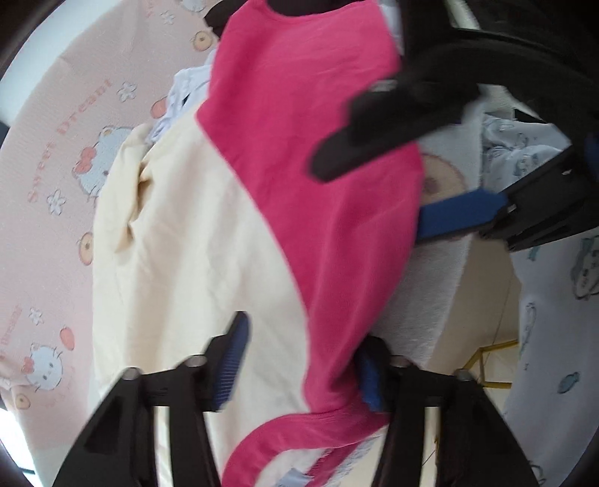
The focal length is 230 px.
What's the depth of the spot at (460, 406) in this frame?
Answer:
It's 0.042 m away.
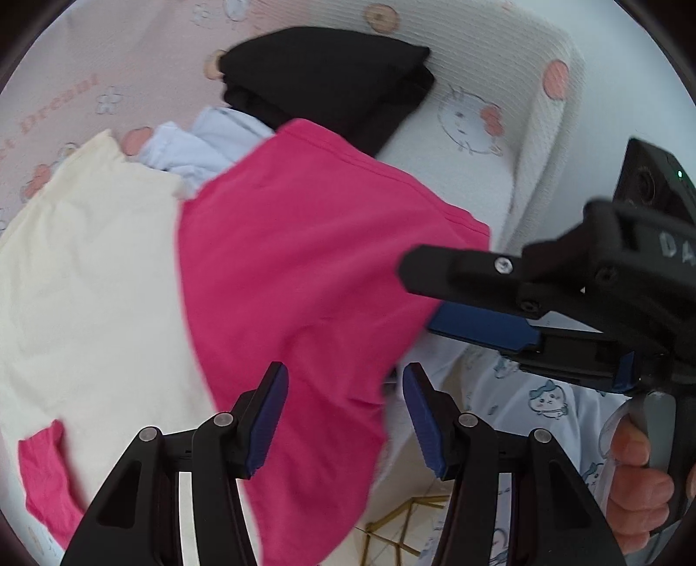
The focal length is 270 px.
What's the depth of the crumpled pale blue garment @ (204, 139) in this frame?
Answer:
It's 0.248 m away.
